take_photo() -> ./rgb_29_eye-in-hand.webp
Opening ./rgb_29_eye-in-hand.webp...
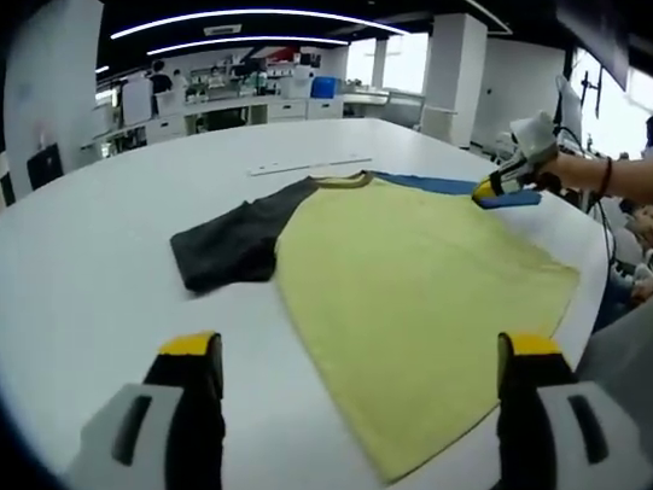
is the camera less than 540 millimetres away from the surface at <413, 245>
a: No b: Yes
b: Yes
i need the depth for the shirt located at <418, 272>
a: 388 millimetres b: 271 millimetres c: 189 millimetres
b: 271 millimetres
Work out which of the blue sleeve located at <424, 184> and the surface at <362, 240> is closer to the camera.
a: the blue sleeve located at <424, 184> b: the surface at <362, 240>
b: the surface at <362, 240>
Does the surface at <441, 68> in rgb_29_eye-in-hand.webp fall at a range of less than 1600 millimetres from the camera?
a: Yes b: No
b: No
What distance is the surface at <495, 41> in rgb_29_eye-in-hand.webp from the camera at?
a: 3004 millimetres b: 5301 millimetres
a: 3004 millimetres
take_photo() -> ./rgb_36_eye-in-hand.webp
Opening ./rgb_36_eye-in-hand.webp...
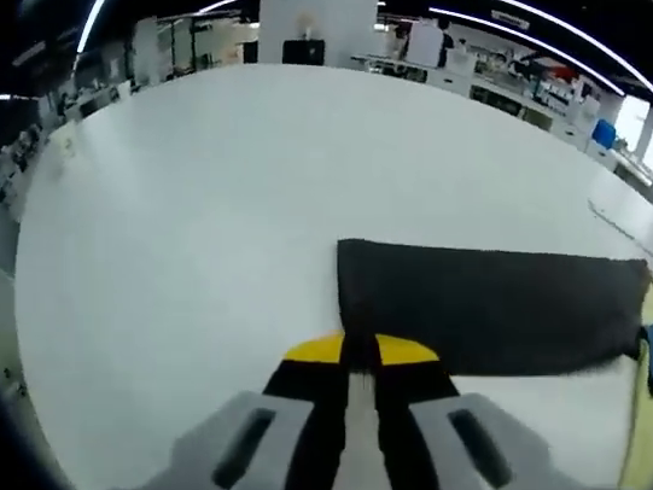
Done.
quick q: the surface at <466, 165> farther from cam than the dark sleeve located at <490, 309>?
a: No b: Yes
b: Yes
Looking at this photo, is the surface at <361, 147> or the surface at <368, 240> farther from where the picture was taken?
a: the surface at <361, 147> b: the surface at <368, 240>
a: the surface at <361, 147>
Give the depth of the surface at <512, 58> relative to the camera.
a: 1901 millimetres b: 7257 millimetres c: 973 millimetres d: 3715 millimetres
d: 3715 millimetres
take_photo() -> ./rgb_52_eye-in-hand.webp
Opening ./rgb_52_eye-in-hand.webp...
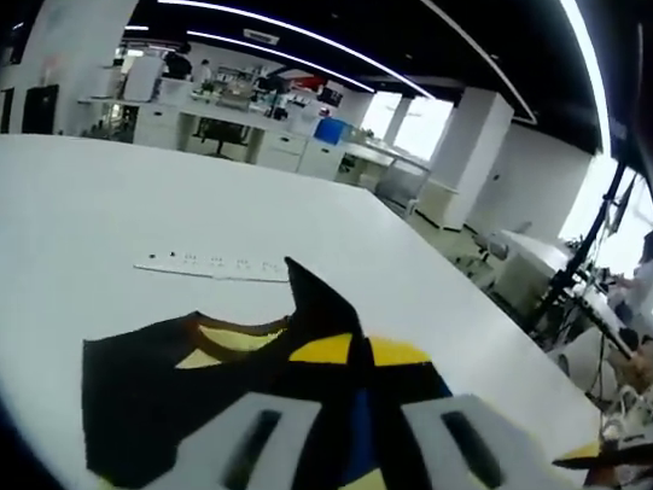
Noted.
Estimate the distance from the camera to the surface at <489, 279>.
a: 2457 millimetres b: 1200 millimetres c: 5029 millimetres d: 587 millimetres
a: 2457 millimetres
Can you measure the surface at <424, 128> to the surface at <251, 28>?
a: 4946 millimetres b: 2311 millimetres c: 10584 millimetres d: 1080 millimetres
a: 4946 millimetres
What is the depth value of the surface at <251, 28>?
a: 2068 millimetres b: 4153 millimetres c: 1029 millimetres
b: 4153 millimetres
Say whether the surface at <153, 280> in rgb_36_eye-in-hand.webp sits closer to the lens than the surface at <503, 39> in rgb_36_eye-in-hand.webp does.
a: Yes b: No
a: Yes
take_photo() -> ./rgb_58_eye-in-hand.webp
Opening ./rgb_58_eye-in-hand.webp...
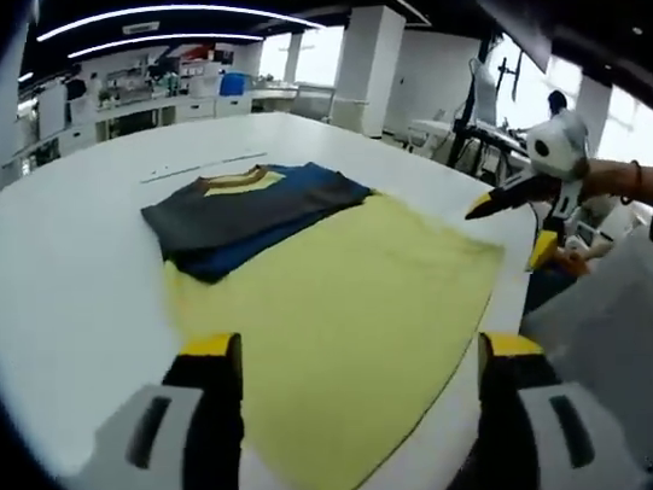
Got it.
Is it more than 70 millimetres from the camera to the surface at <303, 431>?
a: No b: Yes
b: Yes
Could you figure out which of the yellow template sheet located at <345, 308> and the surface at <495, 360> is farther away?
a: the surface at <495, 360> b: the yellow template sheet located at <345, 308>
b: the yellow template sheet located at <345, 308>
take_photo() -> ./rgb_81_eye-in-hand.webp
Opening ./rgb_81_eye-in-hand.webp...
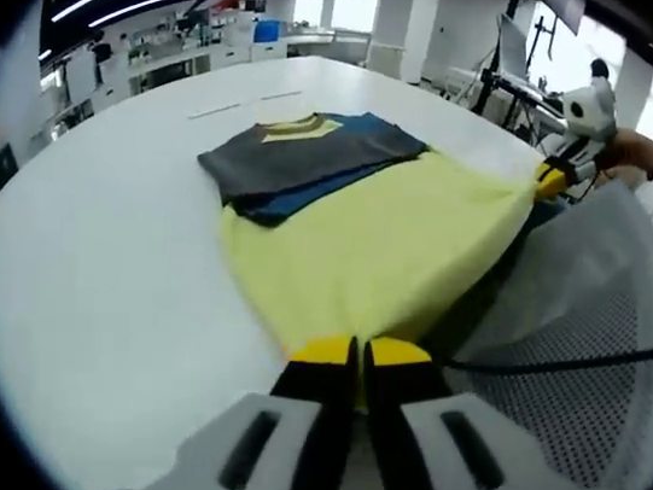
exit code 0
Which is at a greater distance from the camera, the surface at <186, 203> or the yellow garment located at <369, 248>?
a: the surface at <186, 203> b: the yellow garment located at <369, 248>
a: the surface at <186, 203>
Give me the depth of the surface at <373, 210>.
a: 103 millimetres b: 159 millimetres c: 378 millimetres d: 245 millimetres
d: 245 millimetres
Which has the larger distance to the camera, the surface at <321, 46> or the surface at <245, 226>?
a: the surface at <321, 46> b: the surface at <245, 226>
a: the surface at <321, 46>
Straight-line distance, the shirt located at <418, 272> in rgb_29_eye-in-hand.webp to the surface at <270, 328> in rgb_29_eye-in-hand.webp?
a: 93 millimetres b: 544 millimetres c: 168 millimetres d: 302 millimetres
c: 168 millimetres
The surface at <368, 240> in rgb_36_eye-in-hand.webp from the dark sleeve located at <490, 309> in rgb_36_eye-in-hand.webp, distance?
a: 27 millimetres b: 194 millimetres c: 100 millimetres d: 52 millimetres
c: 100 millimetres
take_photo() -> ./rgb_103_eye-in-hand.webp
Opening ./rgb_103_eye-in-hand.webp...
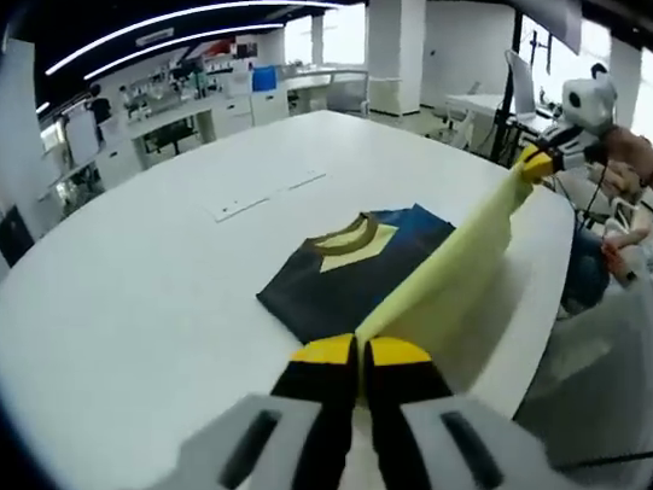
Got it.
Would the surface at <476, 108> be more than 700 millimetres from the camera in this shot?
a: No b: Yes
b: Yes
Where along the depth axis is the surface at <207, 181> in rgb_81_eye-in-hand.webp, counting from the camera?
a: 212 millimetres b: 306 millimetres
b: 306 millimetres
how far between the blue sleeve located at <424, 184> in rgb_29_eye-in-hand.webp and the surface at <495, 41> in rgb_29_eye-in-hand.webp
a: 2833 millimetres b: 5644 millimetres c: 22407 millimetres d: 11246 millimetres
b: 5644 millimetres
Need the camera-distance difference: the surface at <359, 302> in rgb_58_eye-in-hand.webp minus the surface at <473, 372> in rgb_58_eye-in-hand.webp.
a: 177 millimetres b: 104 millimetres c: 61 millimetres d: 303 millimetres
c: 61 millimetres
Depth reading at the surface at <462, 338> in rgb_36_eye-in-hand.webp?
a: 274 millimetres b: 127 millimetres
b: 127 millimetres
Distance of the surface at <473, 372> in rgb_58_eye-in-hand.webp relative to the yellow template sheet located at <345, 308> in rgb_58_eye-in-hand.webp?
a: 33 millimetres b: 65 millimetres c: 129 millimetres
c: 129 millimetres
